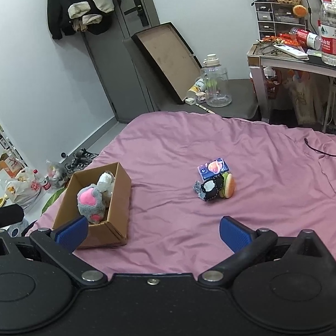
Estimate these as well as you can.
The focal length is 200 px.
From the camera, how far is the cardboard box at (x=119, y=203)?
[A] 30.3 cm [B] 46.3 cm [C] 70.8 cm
B

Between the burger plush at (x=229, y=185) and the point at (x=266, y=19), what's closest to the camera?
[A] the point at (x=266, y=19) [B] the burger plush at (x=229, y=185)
B

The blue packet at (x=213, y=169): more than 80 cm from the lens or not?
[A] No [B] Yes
A

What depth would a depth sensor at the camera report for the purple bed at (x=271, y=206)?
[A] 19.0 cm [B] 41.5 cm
B

